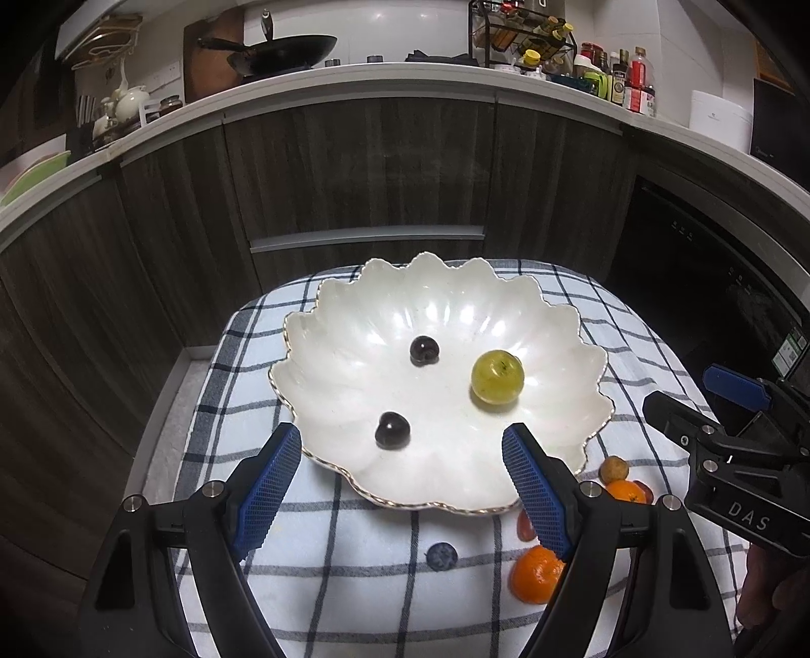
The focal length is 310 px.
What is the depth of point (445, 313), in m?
0.359
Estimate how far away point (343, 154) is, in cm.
57.2
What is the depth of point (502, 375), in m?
0.249
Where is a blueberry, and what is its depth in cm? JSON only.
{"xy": [443, 556], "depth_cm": 17.4}
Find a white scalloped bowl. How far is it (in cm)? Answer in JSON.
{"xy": [347, 368], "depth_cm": 30.4}
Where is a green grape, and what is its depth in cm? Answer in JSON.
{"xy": [496, 371], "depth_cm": 25.1}
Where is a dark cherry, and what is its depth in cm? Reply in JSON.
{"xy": [392, 435], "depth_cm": 23.5}
